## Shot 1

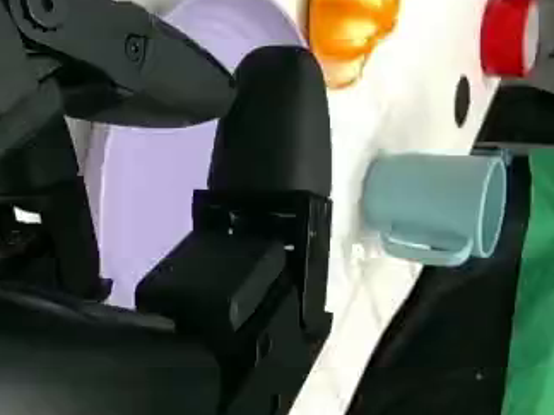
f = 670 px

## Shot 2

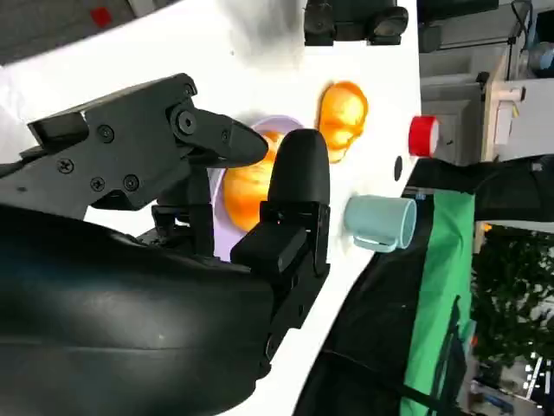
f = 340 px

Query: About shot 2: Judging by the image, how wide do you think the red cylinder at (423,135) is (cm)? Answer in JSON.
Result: {"value_cm": 7.1}
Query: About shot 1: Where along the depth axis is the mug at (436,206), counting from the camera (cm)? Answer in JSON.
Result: {"value_cm": 49.8}
